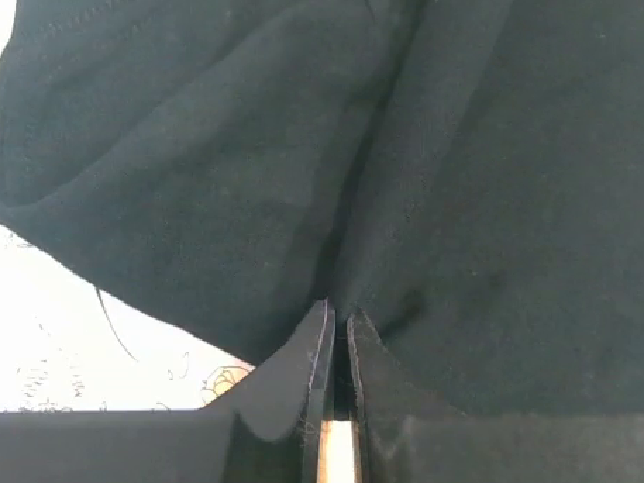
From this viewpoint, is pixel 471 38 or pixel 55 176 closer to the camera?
pixel 55 176

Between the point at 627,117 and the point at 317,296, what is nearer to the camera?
the point at 317,296

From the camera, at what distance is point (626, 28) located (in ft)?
0.594

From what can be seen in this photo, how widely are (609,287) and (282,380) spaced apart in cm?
12.9

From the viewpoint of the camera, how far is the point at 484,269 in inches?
6.36

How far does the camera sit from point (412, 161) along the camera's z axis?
0.506 feet

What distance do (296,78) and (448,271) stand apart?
6.9 cm

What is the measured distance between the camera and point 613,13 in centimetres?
18.0

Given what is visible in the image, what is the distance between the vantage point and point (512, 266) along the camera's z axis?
0.164 metres

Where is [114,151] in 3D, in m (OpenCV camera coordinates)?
(-0.052, -0.023, 0.141)

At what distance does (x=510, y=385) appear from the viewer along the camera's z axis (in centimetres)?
16.1

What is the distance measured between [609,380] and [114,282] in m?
0.151

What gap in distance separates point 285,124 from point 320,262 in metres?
0.040

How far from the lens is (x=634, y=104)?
18.1 cm

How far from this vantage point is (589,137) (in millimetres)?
177

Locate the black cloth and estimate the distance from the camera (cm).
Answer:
(467, 118), 16.9 cm

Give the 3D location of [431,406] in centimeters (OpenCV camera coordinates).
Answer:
(1.6, 2.4, 8.1)

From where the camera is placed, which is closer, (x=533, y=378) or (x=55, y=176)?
(x=55, y=176)
